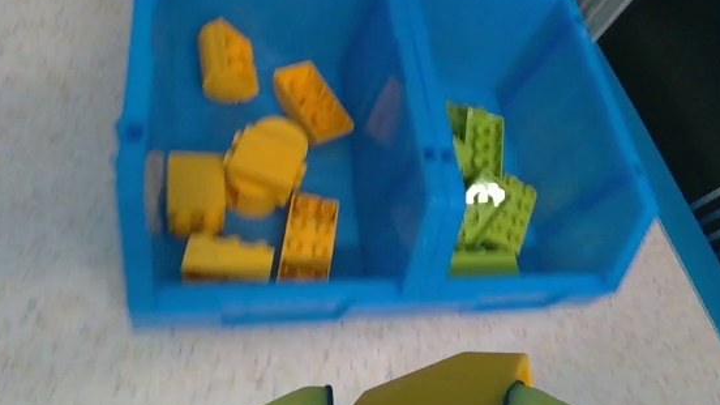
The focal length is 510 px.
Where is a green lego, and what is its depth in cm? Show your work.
Pixel: (505, 233)
Edge pixels: (497, 210), (528, 221)
Size in pixels = sqrt((528 - 497)^2 + (221 - 210)^2) = 33 px
Physical size: about 2.6 cm
Depth = focal length * physical size / size in pixels = 510 * 2.6 / 33 = 40.2 cm
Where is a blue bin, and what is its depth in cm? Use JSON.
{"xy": [406, 30], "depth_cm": 31.6}
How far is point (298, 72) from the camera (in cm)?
38.2
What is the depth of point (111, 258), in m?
0.299
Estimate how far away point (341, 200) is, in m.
0.368
